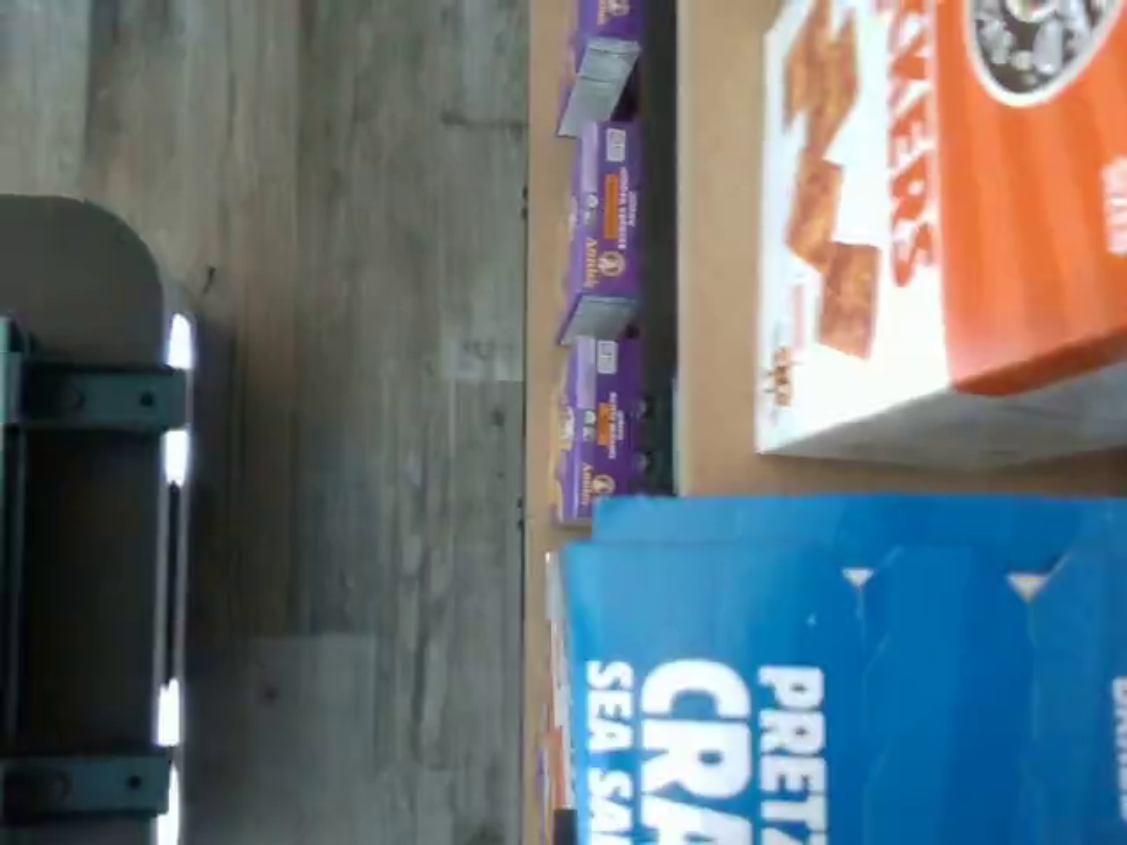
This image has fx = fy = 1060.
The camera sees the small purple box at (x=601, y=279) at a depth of 797 millimeters.
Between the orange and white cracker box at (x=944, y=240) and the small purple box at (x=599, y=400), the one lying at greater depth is the small purple box.
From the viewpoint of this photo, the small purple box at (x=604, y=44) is 841 millimeters away.
